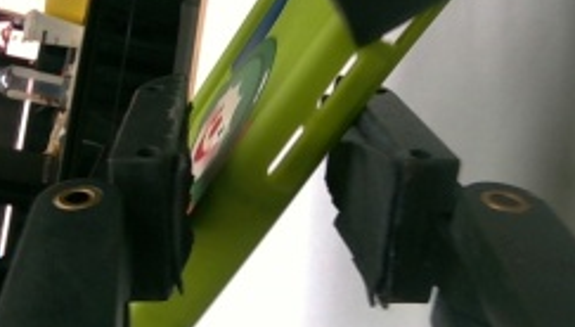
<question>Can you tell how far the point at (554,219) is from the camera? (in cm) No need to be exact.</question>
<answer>8</answer>
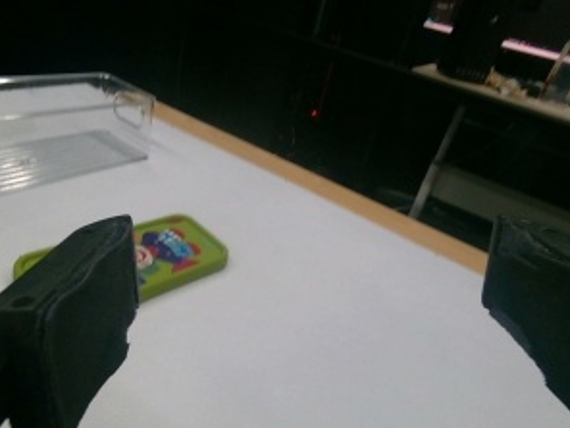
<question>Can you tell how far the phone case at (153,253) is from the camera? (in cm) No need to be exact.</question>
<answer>33</answer>
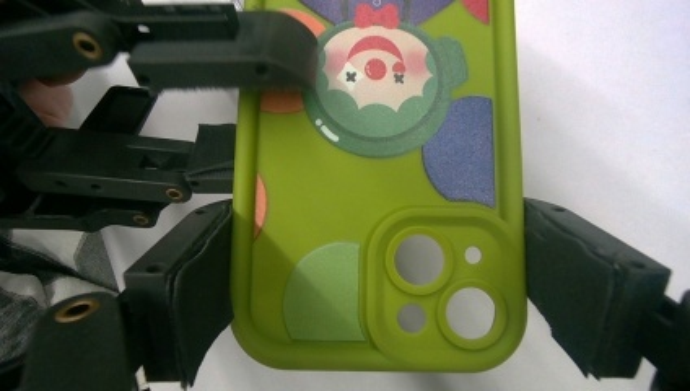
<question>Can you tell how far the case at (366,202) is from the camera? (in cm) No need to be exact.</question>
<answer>8</answer>
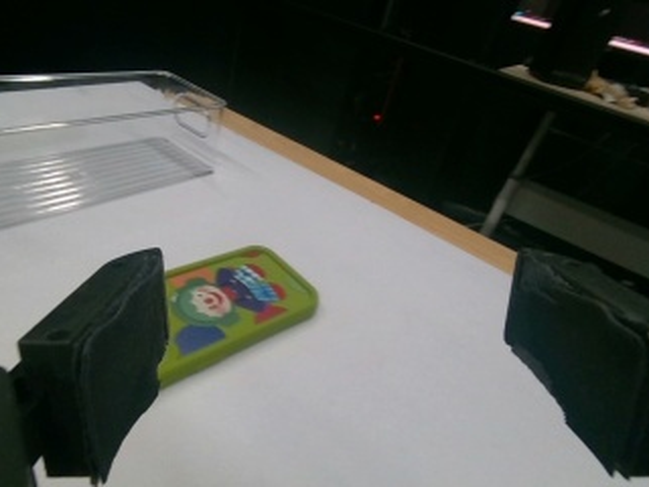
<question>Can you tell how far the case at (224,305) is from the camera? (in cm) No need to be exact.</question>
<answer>28</answer>
